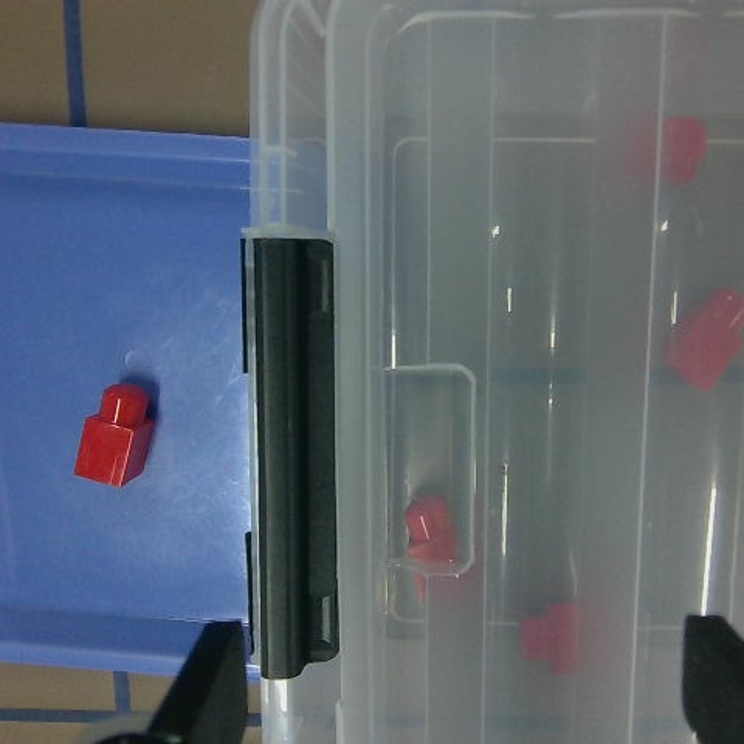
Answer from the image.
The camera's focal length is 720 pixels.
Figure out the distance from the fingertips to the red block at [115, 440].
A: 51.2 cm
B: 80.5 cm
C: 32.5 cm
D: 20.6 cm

C

